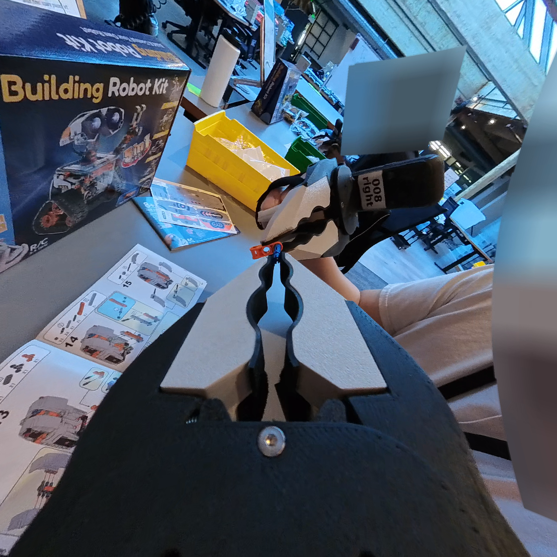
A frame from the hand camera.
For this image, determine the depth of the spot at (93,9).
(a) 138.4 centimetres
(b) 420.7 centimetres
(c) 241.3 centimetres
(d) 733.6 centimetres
(c) 241.3 centimetres
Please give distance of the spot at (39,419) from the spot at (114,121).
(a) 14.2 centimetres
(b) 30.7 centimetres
(b) 30.7 centimetres
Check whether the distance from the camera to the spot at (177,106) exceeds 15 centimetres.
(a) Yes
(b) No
(a) Yes
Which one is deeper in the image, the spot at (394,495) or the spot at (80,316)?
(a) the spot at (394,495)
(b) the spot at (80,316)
(b) the spot at (80,316)
